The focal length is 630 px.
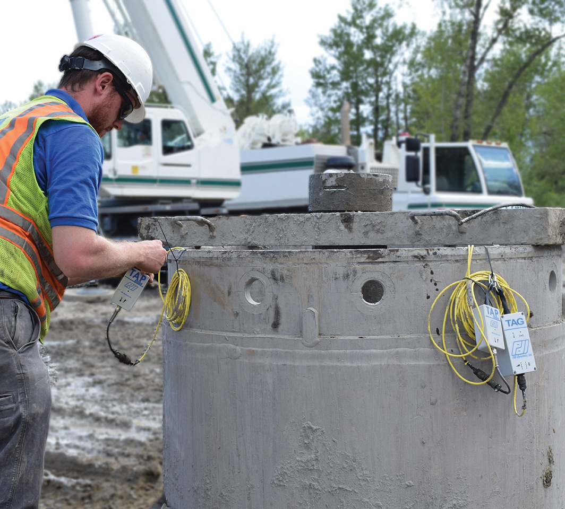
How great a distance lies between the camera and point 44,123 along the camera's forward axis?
2.04 meters

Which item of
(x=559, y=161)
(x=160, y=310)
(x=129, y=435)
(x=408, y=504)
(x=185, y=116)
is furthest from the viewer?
(x=559, y=161)

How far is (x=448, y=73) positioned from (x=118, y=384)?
1789cm

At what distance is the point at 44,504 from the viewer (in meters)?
3.81

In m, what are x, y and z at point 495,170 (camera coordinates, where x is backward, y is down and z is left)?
(-11.47, -1.52, -3.85)

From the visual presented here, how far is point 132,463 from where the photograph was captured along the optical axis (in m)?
4.29

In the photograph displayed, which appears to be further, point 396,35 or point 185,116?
point 396,35

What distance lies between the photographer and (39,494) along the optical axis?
2082mm

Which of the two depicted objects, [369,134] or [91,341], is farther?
[369,134]

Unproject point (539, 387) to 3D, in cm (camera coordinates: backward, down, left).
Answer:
(-232, 49, -94)

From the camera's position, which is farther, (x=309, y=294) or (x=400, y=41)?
(x=400, y=41)

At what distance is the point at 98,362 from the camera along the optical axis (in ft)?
22.4

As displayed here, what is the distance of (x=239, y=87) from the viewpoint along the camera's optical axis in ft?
91.0

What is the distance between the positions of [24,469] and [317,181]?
1651 millimetres

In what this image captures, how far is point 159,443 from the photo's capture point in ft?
15.1

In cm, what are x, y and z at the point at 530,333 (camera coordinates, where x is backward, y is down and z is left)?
(-231, 29, -90)

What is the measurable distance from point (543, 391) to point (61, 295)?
1.83 m

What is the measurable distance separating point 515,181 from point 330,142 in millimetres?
18005

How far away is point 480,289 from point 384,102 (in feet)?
104

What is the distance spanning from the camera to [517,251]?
7.51ft

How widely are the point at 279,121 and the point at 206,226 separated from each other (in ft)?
39.8

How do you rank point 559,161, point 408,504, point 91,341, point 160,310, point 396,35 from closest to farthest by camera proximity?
1. point 408,504
2. point 91,341
3. point 160,310
4. point 559,161
5. point 396,35

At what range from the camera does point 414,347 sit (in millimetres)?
2162
